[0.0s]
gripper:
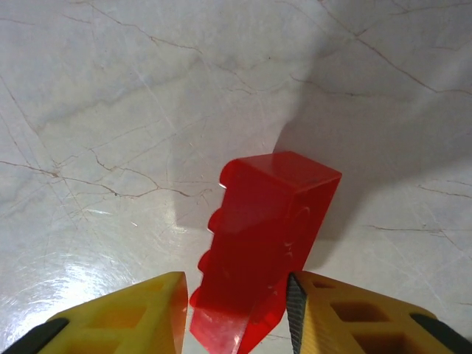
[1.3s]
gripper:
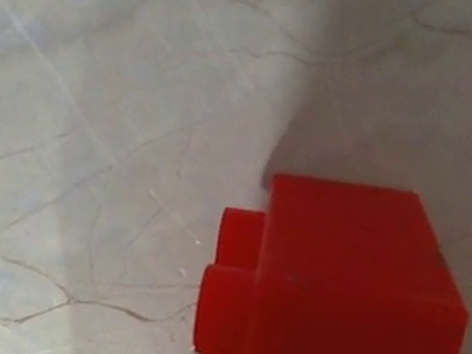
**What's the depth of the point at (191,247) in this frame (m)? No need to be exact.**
0.09

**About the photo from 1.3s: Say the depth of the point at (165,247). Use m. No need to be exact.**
0.09

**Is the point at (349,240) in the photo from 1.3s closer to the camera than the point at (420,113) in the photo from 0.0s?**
yes

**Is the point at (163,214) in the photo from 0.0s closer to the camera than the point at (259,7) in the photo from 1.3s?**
no

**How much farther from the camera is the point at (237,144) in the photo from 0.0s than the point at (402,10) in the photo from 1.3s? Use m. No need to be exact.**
0.02

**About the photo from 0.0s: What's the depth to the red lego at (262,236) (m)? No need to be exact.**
0.07

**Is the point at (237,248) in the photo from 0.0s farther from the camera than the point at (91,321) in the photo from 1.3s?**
no

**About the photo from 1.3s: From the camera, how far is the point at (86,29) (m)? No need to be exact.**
0.08

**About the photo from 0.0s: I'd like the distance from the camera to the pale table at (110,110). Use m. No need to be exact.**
0.10

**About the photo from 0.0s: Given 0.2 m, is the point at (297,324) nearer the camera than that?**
yes

